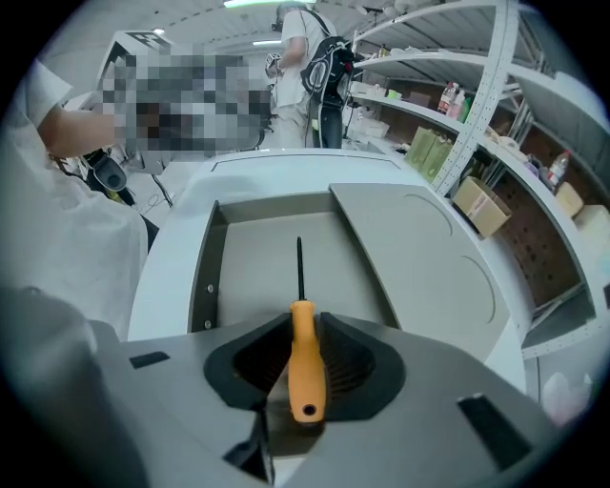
Prompt: camera to point x=312, y=335 distance pls
Reply in plain English.
Response: The camera is 10.3 cm from point x=312, y=335.

Prompt: From where the camera is, is point x=409, y=230 the more distant one compared to point x=290, y=344?
Response: yes

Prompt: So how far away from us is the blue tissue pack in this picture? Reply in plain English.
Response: I don't see a blue tissue pack.

